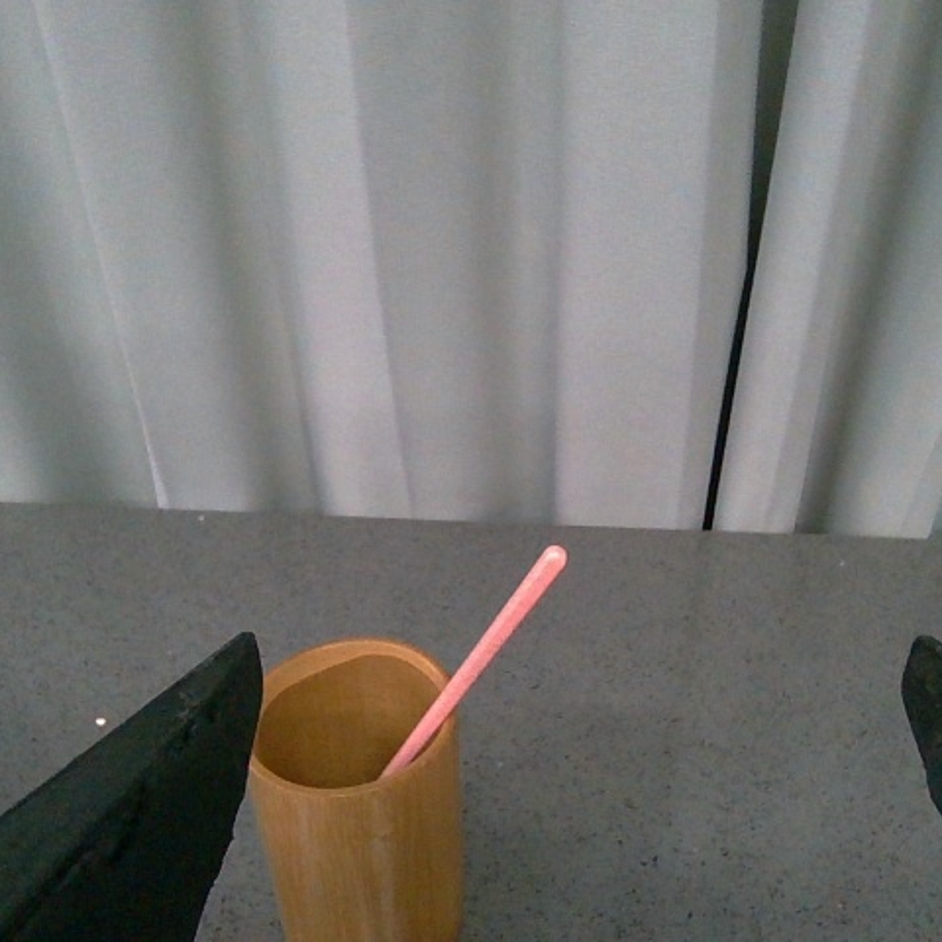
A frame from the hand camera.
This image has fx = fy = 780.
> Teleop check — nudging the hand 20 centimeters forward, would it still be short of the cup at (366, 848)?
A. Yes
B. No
B
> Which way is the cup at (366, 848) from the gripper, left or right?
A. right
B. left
B
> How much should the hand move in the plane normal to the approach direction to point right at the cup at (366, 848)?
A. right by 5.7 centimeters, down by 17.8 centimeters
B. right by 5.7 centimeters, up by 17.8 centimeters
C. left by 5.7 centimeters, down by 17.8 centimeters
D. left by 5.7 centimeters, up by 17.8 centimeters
C
